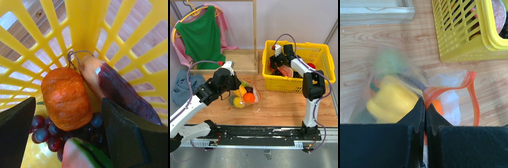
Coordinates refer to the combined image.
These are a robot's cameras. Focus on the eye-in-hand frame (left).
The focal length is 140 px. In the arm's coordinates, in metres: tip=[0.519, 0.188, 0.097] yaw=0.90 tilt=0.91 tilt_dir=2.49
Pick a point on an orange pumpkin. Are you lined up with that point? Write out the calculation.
Orange pumpkin: at (65, 97)
Spot straight below the gripper: (68, 100)
Offset right in the picture ≈ -0.002 m
Offset up in the picture ≈ 0.004 m
Picture right, in the arm's axes = (cos(yaw), sin(yaw)) = (cos(0.90), sin(0.90)) = (0.622, 0.783)
Picture up, in the arm's axes = (-sin(yaw), cos(yaw)) = (-0.783, 0.622)
Move = offset right * picture right + offset up * picture up = -0.002 * (0.622, 0.783) + 0.004 * (-0.783, 0.622) = (-0.004, 0.001) m
Target = tip + move = (0.519, 0.188) + (-0.004, 0.001) = (0.515, 0.189) m
Length of the move = sqrt((-0.004)^2 + 0.001^2) = 0.004 m
Lined up (within 0.02 m)? 0.004 < 0.02, so yes
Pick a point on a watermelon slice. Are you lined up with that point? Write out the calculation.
Watermelon slice: at (78, 156)
Spot straight below the gripper: (68, 100)
Offset right in the picture ≈ 0.012 m
Offset up in the picture ≈ -0.053 m
Picture right, in the arm's axes = (cos(yaw), sin(yaw)) = (cos(0.90), sin(0.90)) = (0.622, 0.783)
Picture up, in the arm's axes = (-sin(yaw), cos(yaw)) = (-0.783, 0.622)
Move = offset right * picture right + offset up * picture up = 0.012 * (0.622, 0.783) + (-0.053) * (-0.783, 0.622) = (0.049, -0.024) m
Target = tip + move = (0.519, 0.188) + (0.049, -0.024) = (0.568, 0.164) m
Length of the move = sqrt(0.049^2 + (-0.024)^2) = 0.055 m
Lined up (within 0.02 m)? 0.055 >= 0.02, so no
